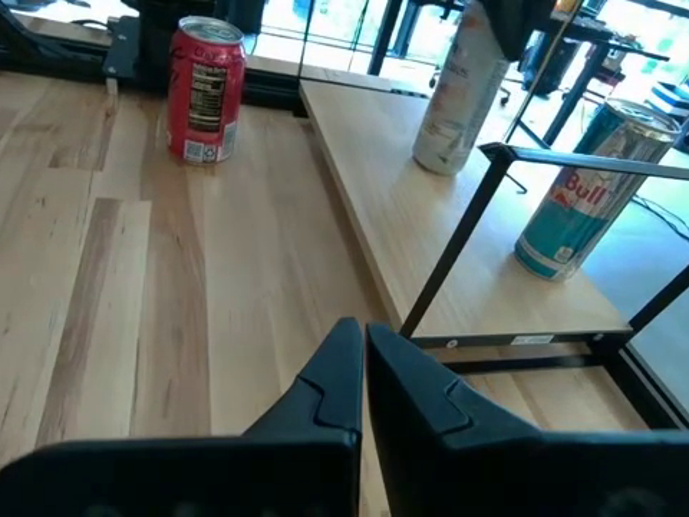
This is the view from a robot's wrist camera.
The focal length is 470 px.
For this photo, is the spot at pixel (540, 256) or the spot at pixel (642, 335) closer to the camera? spot at pixel (540, 256)
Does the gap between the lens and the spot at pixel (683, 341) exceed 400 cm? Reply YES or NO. NO
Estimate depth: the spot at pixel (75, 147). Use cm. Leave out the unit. 42.5
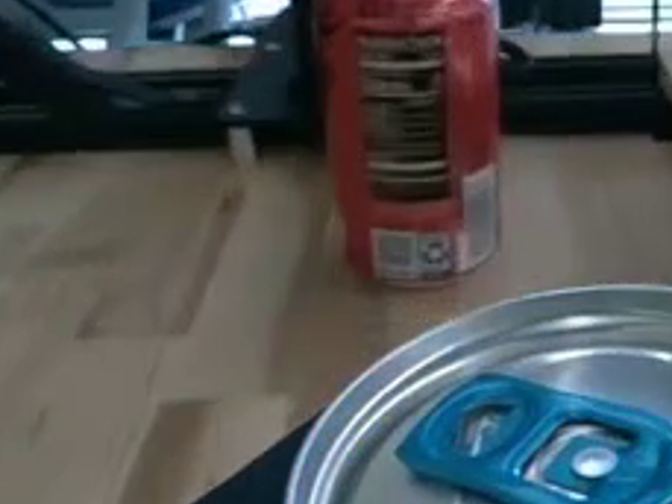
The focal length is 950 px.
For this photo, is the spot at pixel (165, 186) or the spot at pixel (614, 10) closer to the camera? spot at pixel (165, 186)
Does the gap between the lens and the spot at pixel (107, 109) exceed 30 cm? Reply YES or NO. YES
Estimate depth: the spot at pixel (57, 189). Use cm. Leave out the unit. 50.0
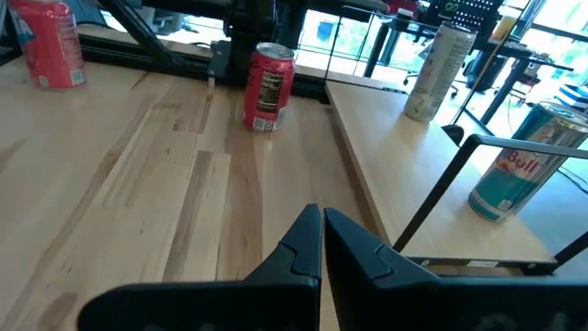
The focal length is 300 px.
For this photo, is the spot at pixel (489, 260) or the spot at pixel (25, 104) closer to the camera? spot at pixel (489, 260)
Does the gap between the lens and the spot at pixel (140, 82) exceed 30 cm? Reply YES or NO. YES
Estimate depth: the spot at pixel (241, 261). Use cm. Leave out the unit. 29.0
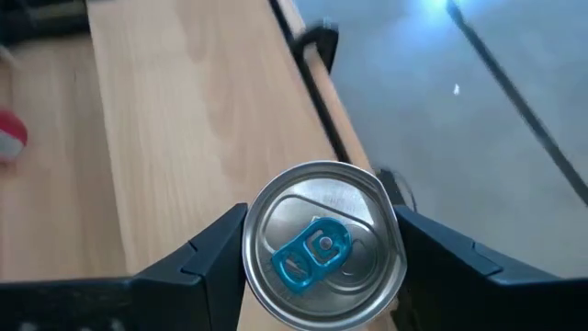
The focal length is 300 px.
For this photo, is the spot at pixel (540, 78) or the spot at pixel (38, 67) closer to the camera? spot at pixel (38, 67)
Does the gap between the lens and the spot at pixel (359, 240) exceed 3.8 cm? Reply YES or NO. YES
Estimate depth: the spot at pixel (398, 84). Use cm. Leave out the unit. 147.2
